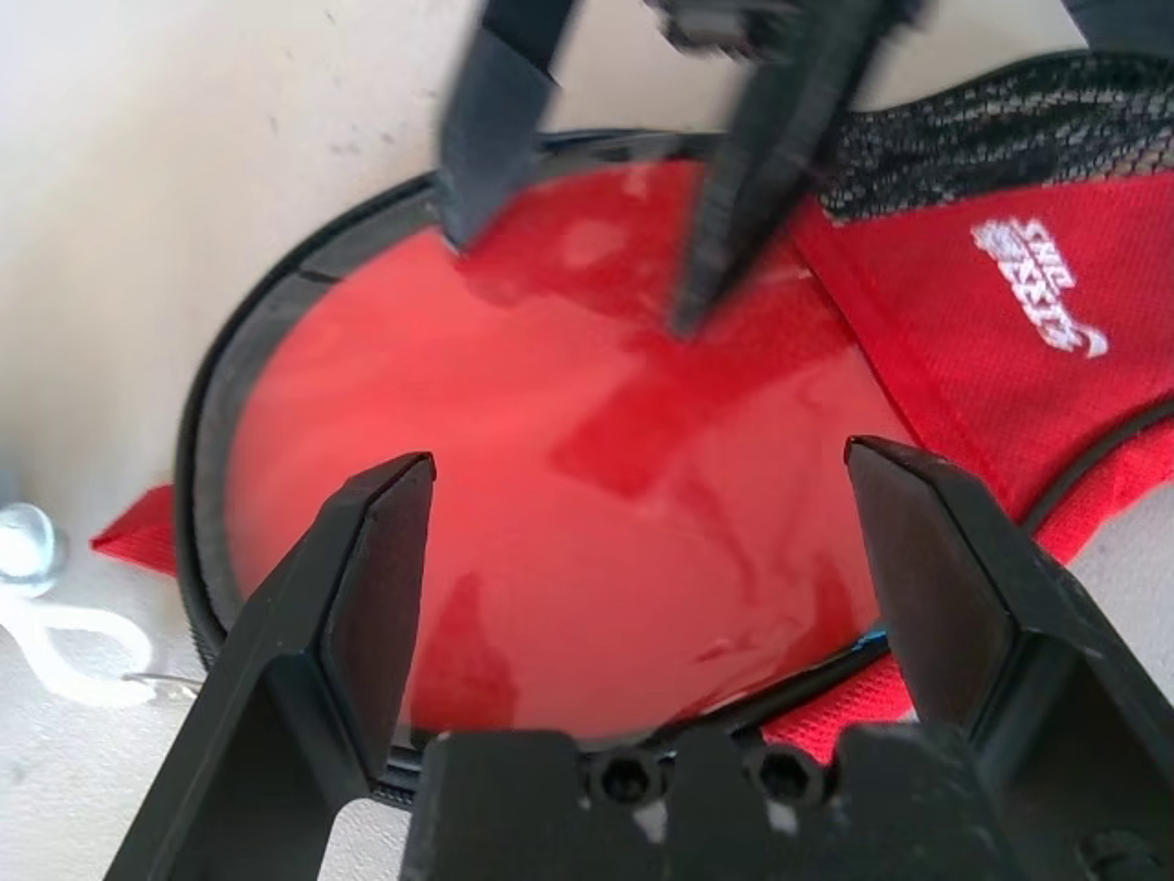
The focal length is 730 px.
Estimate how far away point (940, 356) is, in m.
0.165
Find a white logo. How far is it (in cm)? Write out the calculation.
Location: (1024, 252)
Edge pixels: (1020, 304), (1068, 270)
Apparent size = √((1068 − 1020)² + (304 − 270)²) = 59 px
Real size ≈ 1.4 cm
Distance from the camera = focal length × real size / apparent size = 730 × 1.4 / 59 = 17.3 cm
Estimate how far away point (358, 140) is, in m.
0.254
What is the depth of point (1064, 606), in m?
0.076
